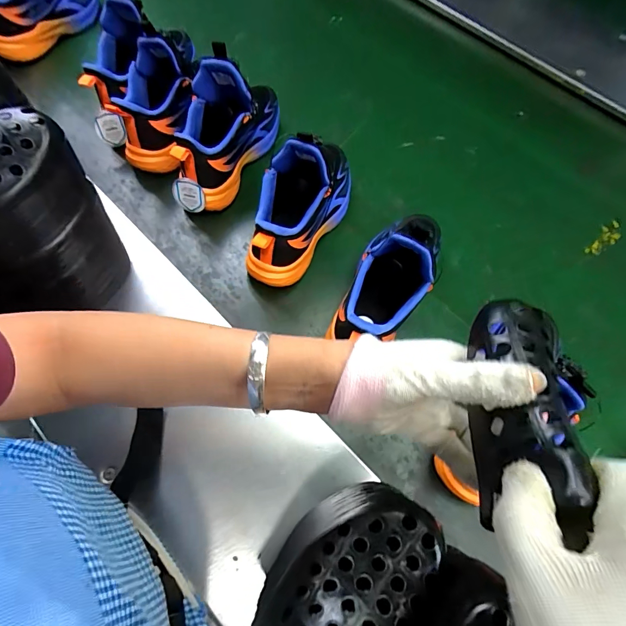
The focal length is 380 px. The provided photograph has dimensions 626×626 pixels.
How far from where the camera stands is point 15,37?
0.68m

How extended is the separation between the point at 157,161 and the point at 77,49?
1.285ft

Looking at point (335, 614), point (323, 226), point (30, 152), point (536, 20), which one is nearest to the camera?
point (335, 614)

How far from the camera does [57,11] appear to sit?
721mm

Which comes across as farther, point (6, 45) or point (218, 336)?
point (6, 45)

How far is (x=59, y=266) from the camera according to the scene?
395 millimetres

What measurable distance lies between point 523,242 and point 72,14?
913mm

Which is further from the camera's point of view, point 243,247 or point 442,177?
point 442,177

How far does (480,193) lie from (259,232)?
422mm

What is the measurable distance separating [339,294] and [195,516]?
33.5cm

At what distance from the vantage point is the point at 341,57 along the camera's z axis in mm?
843

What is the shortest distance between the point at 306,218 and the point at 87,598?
0.41m

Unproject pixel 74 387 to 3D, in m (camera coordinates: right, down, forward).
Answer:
(-0.166, 0.052, 0.252)

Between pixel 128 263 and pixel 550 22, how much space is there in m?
1.62

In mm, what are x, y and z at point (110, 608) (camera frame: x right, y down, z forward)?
(-112, 164, 195)

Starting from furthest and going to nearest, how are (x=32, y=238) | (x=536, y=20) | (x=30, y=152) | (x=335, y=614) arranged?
1. (x=536, y=20)
2. (x=32, y=238)
3. (x=30, y=152)
4. (x=335, y=614)

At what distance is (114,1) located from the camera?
55.7 centimetres

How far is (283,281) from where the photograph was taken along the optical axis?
1.651 ft

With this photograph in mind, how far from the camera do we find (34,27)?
0.69 m

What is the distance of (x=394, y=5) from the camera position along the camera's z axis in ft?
2.86

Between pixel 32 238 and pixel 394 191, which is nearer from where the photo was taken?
pixel 32 238

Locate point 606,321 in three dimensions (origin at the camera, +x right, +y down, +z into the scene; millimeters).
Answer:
(407, 15, 558)

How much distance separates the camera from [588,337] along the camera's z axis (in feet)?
1.81
